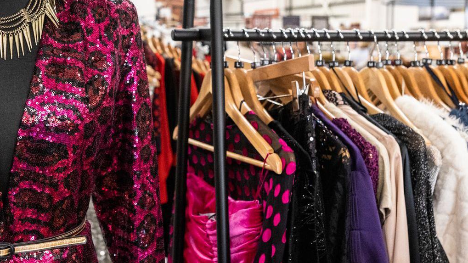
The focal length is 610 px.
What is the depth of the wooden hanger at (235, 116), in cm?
148.5
